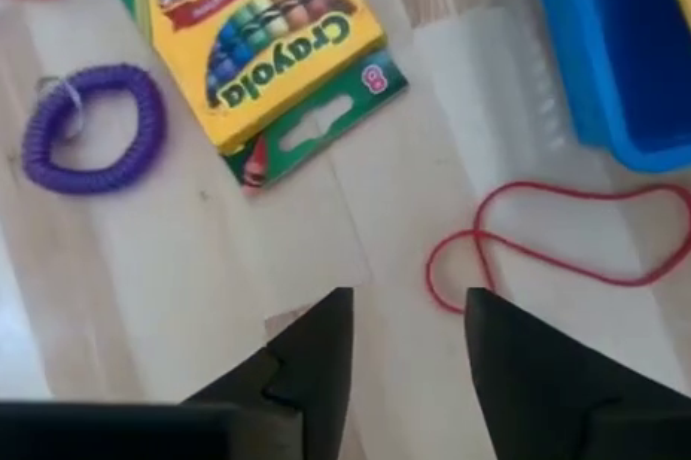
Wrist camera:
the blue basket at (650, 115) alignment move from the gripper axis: Right 8.6 cm, then up 3.3 cm.
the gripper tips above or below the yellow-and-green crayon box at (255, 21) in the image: Below.
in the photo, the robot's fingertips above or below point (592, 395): Above.
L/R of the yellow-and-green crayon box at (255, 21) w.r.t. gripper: Left.
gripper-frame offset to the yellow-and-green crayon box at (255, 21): Left 4.8 cm, then up 6.3 cm, then forward 8.6 cm.
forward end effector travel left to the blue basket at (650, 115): 6.9 cm.
